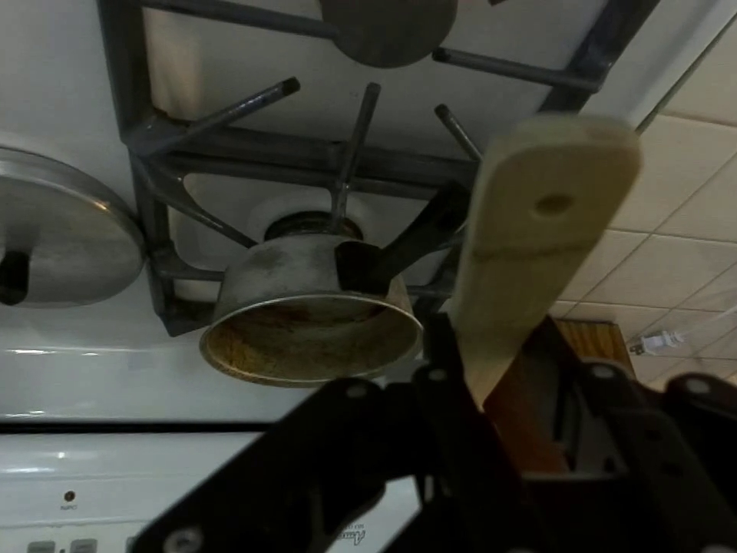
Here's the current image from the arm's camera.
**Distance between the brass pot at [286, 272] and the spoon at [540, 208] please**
The distance is about 28 centimeters.

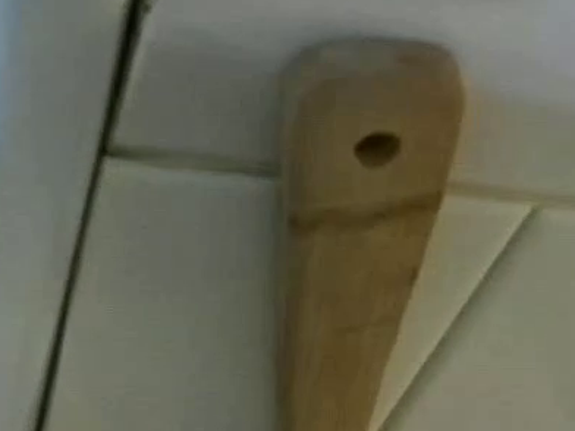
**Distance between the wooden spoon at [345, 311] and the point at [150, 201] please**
The distance is about 4 centimeters.

